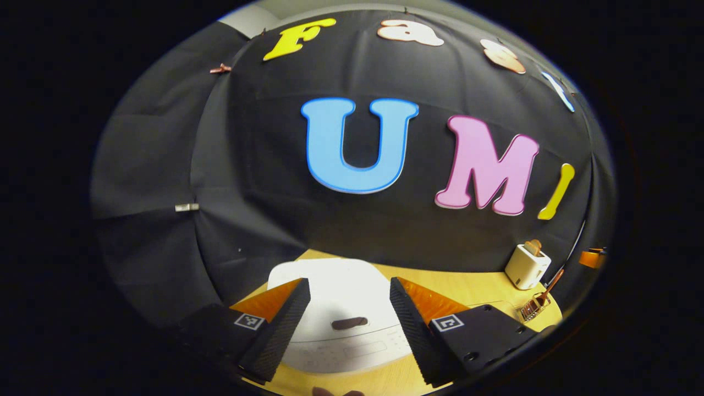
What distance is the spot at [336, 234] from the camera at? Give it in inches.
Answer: Roughly 24.0 inches.
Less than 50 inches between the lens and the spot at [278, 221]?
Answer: Yep.
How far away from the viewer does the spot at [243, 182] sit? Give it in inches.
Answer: I'd estimate 23.4 inches.
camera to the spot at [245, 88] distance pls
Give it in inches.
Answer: The spot at [245, 88] sits about 17.5 inches away.
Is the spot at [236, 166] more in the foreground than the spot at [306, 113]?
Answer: Nope.
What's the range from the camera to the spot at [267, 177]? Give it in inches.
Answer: About 22.2 inches from the camera.
